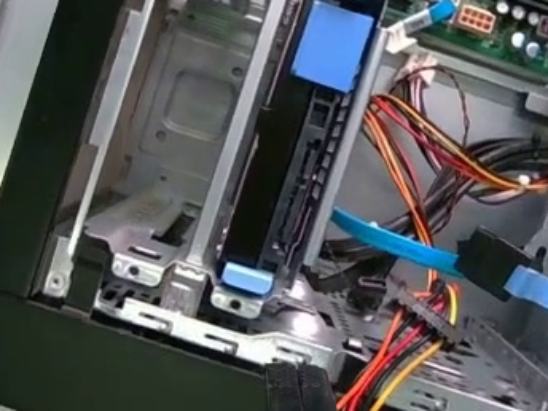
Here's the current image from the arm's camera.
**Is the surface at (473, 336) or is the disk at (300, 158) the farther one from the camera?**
surface at (473, 336)

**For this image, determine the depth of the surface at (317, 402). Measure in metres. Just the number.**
0.134

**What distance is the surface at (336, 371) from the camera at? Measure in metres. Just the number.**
0.210

